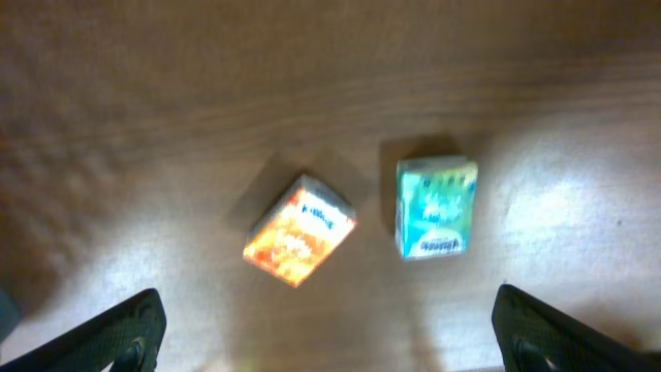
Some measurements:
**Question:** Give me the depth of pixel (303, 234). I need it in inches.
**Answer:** 9.7 in

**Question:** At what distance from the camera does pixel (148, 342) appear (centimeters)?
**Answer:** 8.7 cm

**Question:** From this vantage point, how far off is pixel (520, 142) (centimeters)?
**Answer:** 25.2 cm

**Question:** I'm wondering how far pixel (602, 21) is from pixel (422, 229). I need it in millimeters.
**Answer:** 180 mm

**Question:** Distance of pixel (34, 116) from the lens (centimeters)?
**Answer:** 21.9 cm

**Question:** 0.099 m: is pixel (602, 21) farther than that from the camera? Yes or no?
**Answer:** yes

